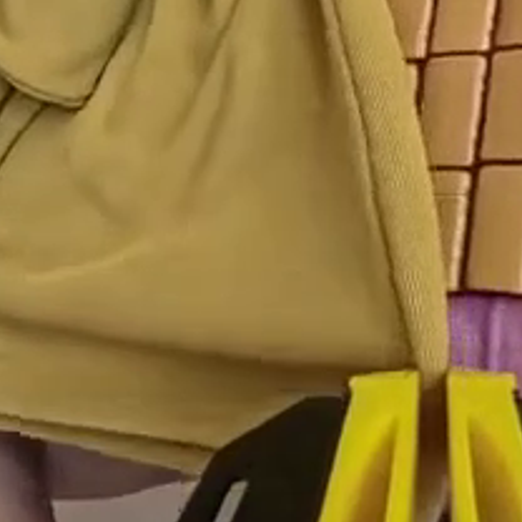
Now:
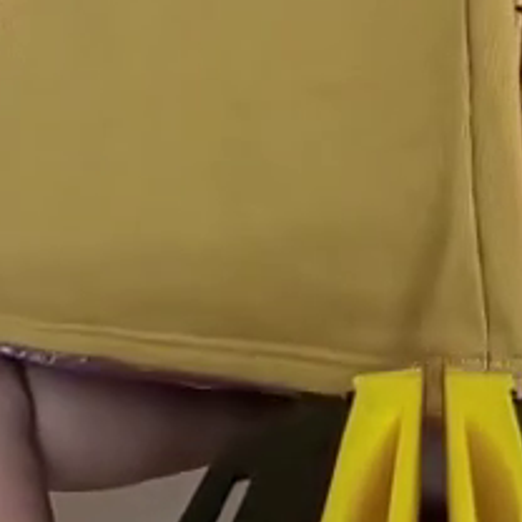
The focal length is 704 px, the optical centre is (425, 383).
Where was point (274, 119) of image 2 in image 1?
[429, 126]
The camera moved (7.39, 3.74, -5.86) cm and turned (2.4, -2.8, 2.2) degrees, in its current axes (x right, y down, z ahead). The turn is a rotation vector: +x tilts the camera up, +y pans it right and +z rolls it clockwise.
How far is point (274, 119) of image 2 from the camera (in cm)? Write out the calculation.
Same point in image 1: (429, 126)
Lens distortion: too large to triangulate
Depth ≈ 28.6 cm
